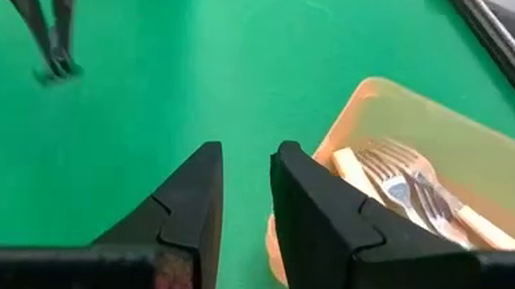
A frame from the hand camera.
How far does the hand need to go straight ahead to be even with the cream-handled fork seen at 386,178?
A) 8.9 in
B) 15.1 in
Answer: A) 8.9 in
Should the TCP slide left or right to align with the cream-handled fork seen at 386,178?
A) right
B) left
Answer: A) right
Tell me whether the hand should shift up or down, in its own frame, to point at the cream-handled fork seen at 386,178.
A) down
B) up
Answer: A) down
